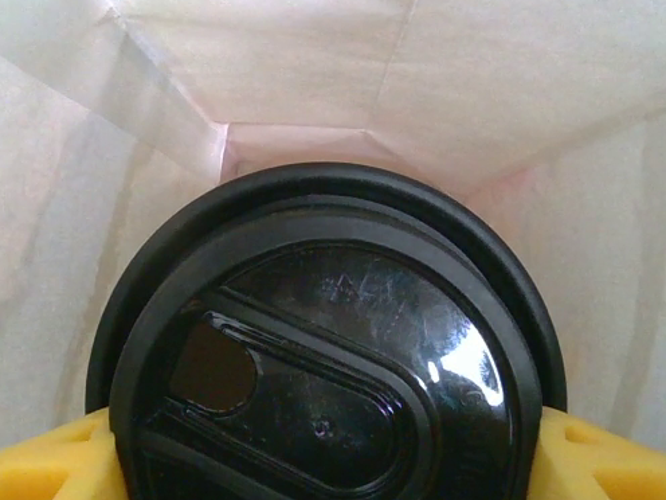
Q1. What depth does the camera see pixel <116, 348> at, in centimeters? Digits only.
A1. 8.7

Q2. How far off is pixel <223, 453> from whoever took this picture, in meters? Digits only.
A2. 0.081

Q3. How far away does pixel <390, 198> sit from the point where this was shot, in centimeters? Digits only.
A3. 8.9

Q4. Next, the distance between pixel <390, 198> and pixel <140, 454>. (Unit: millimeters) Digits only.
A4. 56

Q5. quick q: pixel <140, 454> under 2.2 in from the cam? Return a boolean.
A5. false

